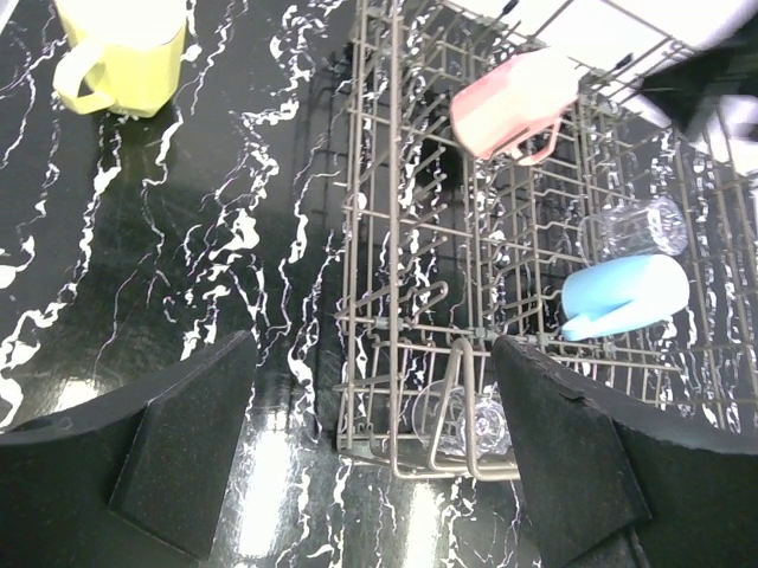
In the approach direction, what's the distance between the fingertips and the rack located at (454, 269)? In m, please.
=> 0.280 m
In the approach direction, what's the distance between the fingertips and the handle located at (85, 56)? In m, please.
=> 0.246 m
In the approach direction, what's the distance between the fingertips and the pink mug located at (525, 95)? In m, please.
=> 0.359 m
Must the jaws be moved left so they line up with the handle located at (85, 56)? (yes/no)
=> yes
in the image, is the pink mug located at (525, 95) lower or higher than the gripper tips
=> higher
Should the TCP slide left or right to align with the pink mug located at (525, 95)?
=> right
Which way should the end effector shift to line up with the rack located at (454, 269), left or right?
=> right
